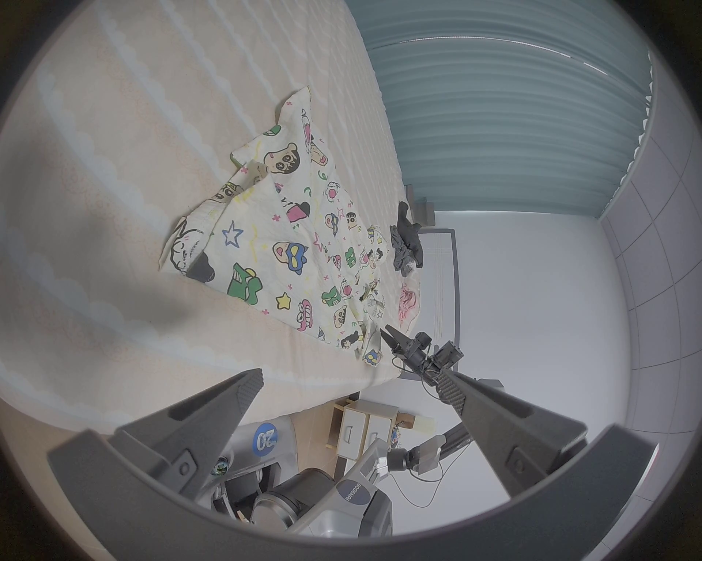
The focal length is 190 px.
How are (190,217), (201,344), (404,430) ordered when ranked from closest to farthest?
(190,217)
(201,344)
(404,430)

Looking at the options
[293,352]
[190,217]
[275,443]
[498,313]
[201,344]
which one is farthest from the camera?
[498,313]

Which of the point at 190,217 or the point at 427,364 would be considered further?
the point at 427,364

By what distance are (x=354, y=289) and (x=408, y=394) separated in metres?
1.368

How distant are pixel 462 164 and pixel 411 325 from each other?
1487mm

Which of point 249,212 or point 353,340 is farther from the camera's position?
point 353,340

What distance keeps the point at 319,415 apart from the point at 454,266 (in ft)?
5.506

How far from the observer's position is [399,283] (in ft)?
3.712

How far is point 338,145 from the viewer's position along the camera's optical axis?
379 millimetres

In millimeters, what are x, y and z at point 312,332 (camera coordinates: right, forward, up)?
(-58, 276, -79)

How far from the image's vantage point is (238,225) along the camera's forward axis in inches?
5.96

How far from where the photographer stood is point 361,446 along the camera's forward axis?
42.28 inches

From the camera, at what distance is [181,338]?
0.388ft

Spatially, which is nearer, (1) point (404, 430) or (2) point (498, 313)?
(1) point (404, 430)

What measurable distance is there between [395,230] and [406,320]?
607 millimetres

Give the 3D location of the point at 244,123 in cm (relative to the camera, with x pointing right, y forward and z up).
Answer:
(-12.2, 16.0, 17.9)

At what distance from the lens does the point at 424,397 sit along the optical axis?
1334 mm

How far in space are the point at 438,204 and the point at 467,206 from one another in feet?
1.047

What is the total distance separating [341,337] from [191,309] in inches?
11.61

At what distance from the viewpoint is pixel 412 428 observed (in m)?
1.193

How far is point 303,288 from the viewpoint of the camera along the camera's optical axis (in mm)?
256

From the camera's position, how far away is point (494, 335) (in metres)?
1.353

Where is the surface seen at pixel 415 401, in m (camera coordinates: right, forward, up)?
(0.529, 1.334, -0.989)
